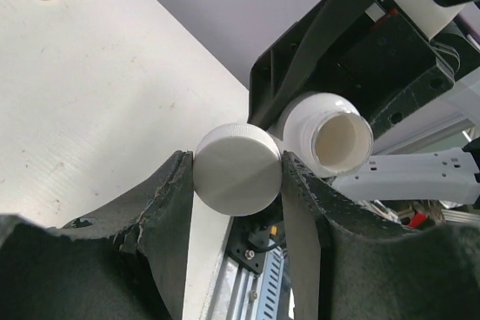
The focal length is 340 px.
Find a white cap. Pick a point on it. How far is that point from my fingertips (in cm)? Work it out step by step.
Where the fingertips would meet: at (238, 158), depth ≈ 14.9 cm
White cap: at (236, 161), depth ≈ 14.0 cm
Ahead = object depth − fingertip depth = 14.0 − 14.9 = -0.9 cm
Right of the fingertips ≈ -0.1 cm
Down from the fingertips ≈ 0.0 cm
Total distance = √(ahead² + right² + down²) = √((-0.9)² + (-0.1)² + 0.0²) = 0.9 cm
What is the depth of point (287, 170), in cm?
12.4
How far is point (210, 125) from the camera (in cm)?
59.0
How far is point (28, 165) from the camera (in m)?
0.35
